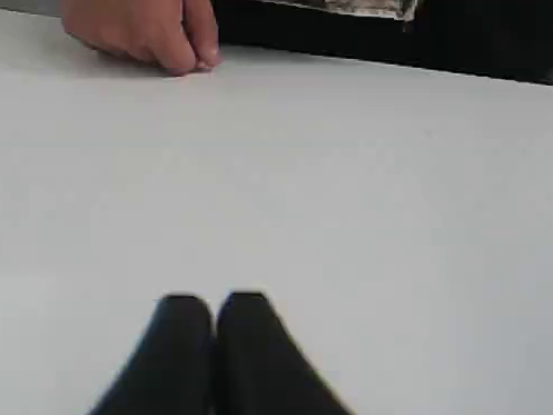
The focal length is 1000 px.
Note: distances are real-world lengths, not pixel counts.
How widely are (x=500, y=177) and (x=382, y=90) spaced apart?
0.119 meters

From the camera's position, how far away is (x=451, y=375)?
0.435 m

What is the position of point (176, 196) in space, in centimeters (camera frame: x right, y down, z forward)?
(-5.3, -0.6, 53.2)

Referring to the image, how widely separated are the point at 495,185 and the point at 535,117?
0.102 meters

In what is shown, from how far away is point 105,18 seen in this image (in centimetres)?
62.8

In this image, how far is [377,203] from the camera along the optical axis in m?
0.546

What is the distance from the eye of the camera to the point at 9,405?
39.1 centimetres

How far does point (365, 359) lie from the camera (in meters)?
0.437

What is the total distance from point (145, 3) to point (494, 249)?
259 millimetres

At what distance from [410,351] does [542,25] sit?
392mm

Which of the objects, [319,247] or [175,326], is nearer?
[175,326]

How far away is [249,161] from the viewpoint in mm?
570

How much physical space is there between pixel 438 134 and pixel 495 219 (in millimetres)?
94

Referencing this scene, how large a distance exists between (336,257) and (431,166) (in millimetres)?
118

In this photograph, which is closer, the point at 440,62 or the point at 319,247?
the point at 319,247

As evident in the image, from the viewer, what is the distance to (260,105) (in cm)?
63.3

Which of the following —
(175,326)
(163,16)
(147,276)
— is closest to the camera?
(175,326)

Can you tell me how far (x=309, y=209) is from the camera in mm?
535

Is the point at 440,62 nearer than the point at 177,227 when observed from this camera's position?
No

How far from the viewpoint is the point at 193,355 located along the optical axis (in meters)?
0.100

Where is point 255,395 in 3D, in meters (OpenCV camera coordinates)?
(-0.002, 0.017, 0.092)

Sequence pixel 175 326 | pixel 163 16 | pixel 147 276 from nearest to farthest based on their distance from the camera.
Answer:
pixel 175 326, pixel 147 276, pixel 163 16

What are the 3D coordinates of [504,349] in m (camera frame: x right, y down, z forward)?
(0.099, 0.061, 0.453)
